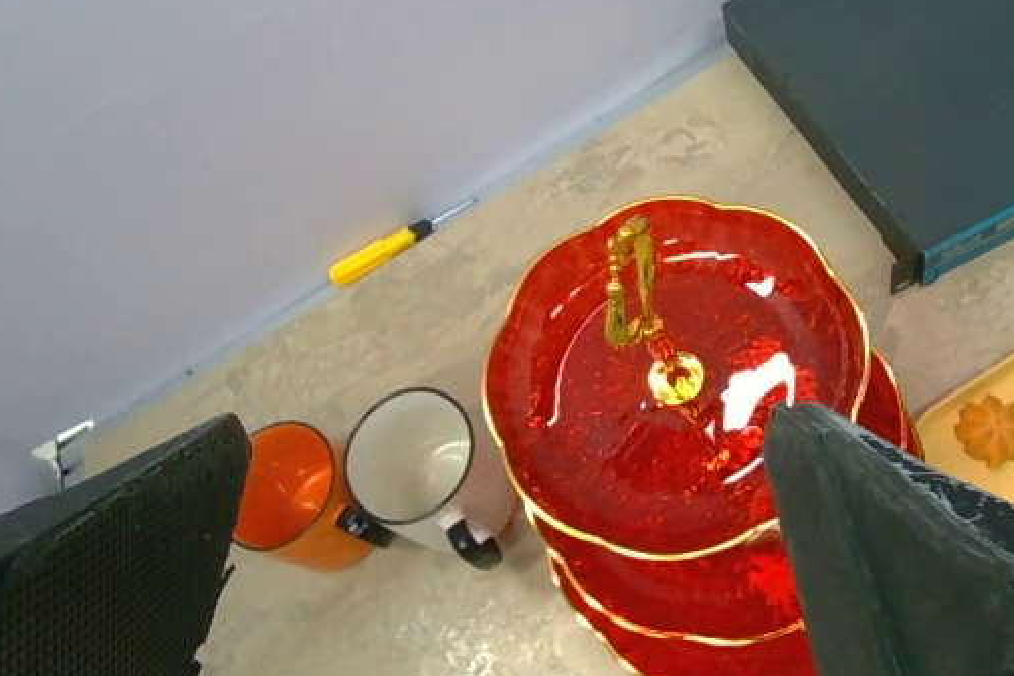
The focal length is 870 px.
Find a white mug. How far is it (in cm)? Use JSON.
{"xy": [419, 465], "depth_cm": 58.5}
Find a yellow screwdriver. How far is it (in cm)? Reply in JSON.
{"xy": [382, 253], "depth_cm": 75.0}
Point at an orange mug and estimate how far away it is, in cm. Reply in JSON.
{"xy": [291, 495], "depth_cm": 61.9}
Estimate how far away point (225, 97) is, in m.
0.615
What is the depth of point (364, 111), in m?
0.672
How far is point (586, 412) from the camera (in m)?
0.365
